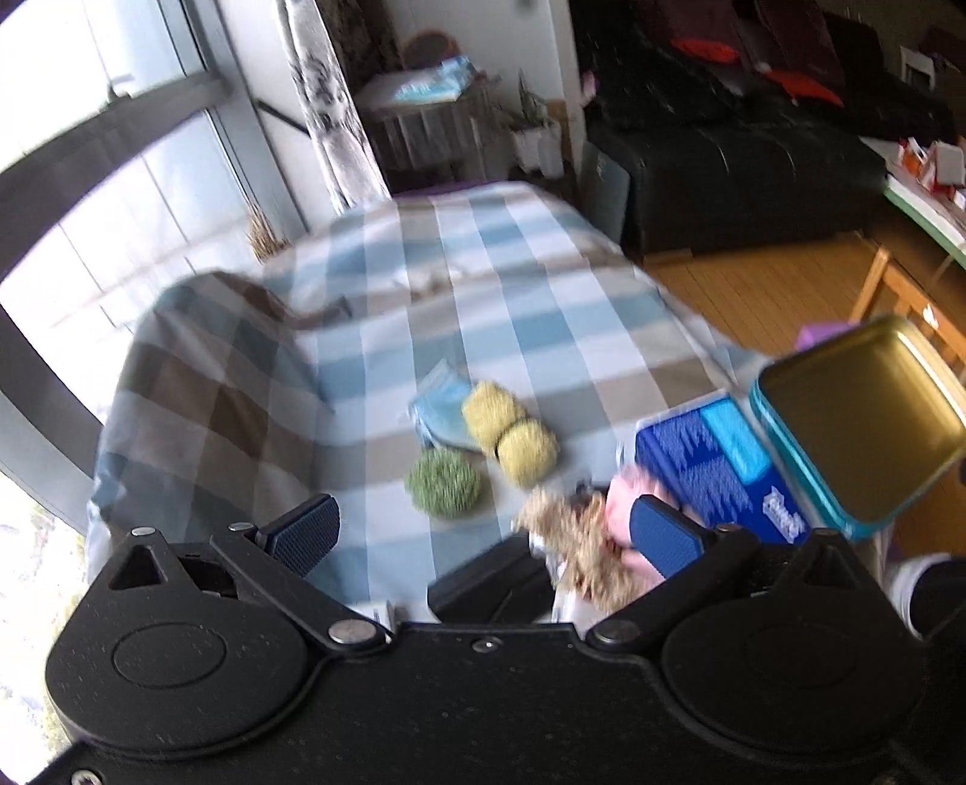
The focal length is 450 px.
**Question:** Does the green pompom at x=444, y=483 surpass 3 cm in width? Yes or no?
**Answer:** yes

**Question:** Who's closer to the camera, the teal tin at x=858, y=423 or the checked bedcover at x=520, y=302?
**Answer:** the teal tin

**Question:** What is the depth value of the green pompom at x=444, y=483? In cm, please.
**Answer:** 36.4 cm

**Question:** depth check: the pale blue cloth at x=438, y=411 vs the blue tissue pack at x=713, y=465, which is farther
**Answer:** the pale blue cloth

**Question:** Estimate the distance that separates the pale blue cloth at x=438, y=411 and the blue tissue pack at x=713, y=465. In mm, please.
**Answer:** 248 mm

